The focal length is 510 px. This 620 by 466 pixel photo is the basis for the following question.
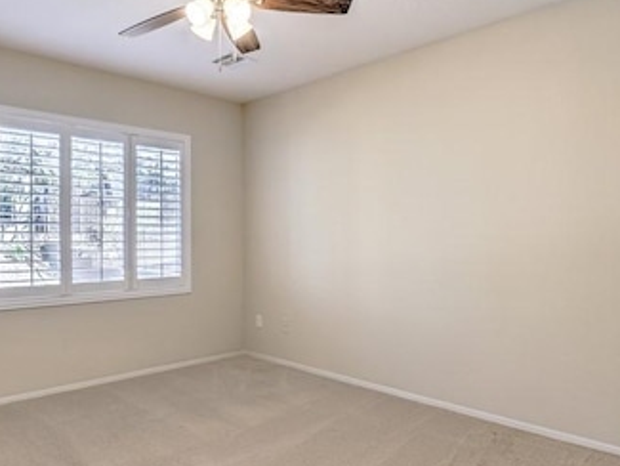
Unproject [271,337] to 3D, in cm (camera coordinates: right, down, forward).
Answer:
(-42, 106, 510)

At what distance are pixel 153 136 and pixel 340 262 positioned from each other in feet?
6.76

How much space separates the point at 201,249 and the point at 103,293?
1.10m

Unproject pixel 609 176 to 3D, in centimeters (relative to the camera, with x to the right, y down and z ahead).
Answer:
(170, -32, 315)

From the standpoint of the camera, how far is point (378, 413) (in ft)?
12.0

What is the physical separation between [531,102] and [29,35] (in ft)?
11.3

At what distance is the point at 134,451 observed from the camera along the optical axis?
2859 millimetres

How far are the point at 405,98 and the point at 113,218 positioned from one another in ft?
8.61

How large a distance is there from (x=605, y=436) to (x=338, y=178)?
2.62 m

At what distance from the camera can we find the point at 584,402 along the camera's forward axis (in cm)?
324

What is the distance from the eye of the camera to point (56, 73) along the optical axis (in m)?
3.92

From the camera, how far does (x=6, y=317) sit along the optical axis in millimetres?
3612

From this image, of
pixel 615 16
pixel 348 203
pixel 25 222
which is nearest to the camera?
pixel 615 16

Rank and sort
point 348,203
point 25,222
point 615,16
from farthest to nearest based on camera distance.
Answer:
1. point 348,203
2. point 25,222
3. point 615,16

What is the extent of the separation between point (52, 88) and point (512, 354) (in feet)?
12.9

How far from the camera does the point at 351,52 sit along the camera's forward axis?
4.01m

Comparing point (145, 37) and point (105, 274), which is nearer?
point (145, 37)

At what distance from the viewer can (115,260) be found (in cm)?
429

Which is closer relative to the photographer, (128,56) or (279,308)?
(128,56)

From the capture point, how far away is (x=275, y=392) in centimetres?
405

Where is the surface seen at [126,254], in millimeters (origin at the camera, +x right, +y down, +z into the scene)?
(-1658, 199, 4373)

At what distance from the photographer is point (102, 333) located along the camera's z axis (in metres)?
4.17

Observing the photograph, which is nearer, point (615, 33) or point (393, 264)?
point (615, 33)
